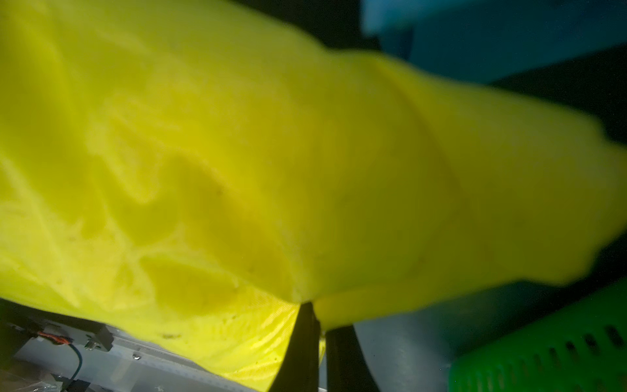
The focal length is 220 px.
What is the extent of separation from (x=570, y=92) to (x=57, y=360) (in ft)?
2.249

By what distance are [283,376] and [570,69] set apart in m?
0.100

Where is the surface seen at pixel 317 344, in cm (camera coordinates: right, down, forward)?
(0.2, 4.3, 6.6)

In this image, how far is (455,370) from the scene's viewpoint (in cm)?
13.6

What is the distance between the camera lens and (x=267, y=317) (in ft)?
0.358

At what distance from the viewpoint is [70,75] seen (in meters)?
0.055

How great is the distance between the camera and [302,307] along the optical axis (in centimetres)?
8.4

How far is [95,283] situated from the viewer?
0.265 ft

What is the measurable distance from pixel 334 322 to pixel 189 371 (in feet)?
1.077

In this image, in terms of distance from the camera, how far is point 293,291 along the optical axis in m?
0.094

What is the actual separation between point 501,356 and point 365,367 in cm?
10.2

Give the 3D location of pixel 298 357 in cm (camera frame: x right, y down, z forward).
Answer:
(-0.4, 4.4, 6.2)

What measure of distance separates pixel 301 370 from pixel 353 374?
14 millimetres

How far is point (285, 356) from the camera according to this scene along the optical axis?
62mm

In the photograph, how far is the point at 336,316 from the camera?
78 millimetres

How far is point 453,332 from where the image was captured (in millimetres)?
125

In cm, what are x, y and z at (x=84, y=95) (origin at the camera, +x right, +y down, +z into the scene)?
(-5.7, -2.2, 5.5)
